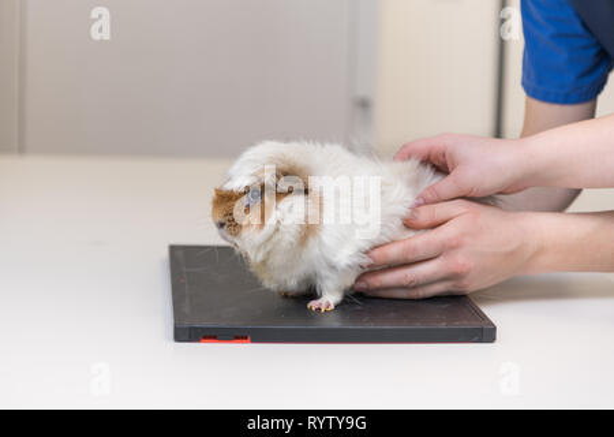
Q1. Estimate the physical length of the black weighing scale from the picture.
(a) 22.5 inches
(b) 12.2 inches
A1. (b) 12.2 inches

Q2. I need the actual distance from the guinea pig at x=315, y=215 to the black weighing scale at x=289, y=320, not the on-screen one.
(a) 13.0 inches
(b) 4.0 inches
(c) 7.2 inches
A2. (b) 4.0 inches

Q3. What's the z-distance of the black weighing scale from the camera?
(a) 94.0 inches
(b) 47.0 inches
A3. (b) 47.0 inches

